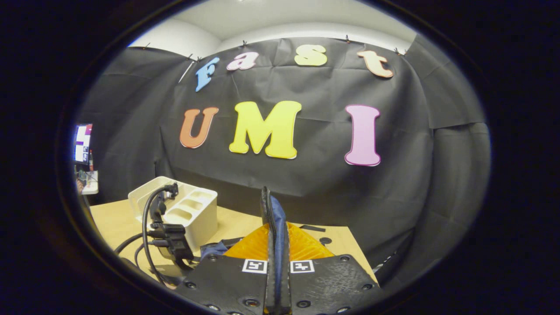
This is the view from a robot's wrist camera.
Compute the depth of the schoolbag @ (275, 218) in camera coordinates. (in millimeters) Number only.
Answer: 137
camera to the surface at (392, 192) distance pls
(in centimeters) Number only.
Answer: 49.0
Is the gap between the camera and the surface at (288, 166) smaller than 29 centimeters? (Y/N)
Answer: N.
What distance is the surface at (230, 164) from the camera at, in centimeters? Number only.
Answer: 70.5
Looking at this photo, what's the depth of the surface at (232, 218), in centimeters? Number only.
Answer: 66.3
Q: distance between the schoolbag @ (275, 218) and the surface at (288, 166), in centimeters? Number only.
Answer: 49.6
